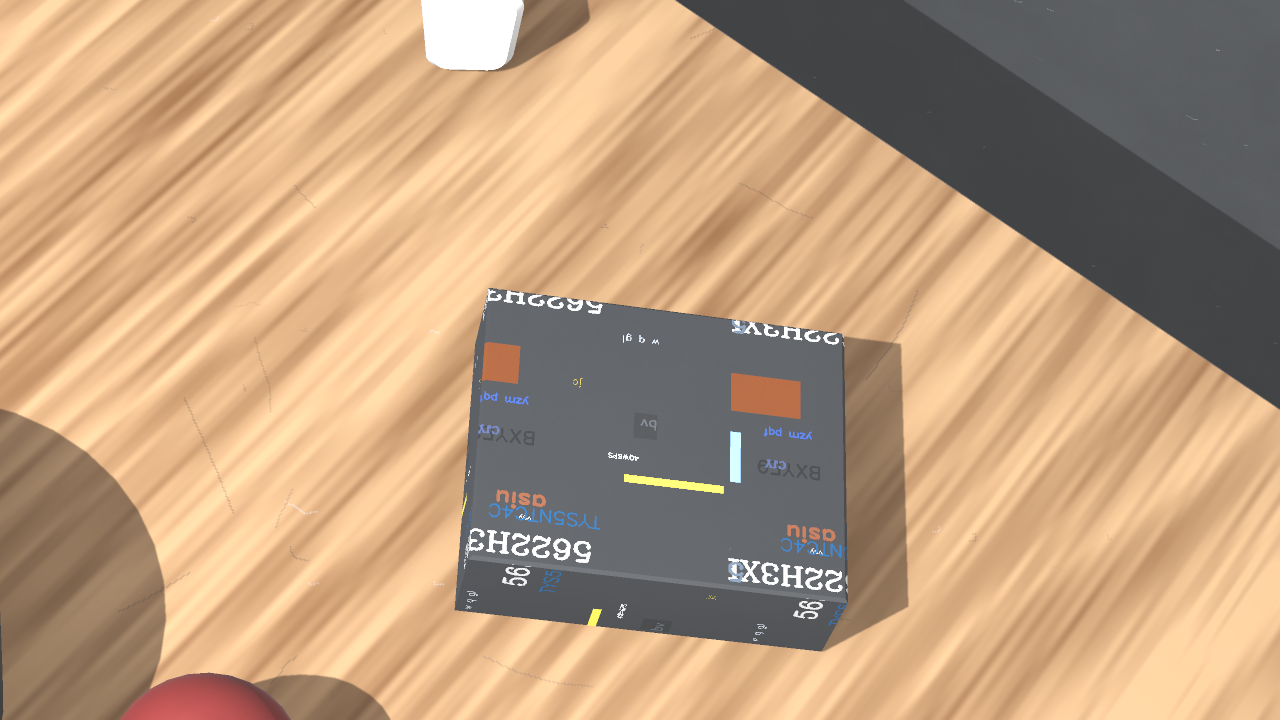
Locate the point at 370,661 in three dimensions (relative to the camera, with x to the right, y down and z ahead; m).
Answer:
(-0.062, 0.069, 0.607)

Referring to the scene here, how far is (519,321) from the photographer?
2.075 feet

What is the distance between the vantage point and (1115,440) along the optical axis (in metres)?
0.679

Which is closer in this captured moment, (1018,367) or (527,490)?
(527,490)

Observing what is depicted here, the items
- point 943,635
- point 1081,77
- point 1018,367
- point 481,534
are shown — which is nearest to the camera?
point 481,534

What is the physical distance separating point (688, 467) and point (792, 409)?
32mm

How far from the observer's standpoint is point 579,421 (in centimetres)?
62.0

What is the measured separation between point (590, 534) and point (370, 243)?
11.1 centimetres

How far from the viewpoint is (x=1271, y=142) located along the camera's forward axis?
1086 mm

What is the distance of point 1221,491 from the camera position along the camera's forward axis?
2.220ft

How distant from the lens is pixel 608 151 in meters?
0.699

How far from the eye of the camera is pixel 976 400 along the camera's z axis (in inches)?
26.69

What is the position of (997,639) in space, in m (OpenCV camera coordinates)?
(0.087, 0.068, 0.641)

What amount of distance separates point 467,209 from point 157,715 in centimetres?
18.3

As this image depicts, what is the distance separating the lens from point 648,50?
720 millimetres

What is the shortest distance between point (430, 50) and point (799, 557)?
17.8cm

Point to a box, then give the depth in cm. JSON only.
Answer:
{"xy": [655, 472], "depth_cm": 61.7}

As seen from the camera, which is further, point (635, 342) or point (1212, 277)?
point (1212, 277)
